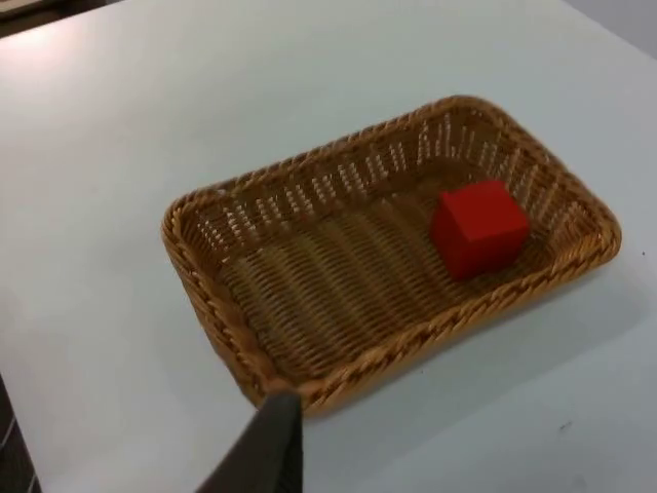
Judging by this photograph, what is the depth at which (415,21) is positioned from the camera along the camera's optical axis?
28.07 inches

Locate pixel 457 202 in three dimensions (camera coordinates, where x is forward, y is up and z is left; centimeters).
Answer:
(45.4, 4.5, -9.4)

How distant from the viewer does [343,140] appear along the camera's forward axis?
1.629 feet

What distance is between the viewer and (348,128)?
0.601 m

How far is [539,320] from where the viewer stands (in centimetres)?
47.3

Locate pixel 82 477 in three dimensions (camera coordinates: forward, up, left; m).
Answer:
(0.399, -0.135, 0.155)

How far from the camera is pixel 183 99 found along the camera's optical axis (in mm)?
626

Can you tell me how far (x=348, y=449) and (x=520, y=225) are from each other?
19.5cm

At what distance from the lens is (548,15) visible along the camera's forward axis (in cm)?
72.2

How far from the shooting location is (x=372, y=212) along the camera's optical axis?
520 millimetres

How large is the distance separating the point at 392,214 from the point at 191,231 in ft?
0.545

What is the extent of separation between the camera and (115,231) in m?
0.522

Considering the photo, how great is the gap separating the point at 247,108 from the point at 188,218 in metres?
0.205

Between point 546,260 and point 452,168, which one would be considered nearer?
point 546,260

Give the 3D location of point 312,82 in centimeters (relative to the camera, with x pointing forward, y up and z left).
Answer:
(64.4, 18.6, 1.5)

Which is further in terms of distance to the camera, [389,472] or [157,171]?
[157,171]

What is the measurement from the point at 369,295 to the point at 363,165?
113 mm

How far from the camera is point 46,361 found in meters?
0.449

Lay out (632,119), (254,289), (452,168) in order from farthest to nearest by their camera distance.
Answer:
(632,119) → (452,168) → (254,289)

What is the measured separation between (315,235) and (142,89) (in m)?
0.269

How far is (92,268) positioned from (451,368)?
28.8cm

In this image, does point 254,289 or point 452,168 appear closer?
point 254,289

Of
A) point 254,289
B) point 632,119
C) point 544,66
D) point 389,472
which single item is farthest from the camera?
point 544,66
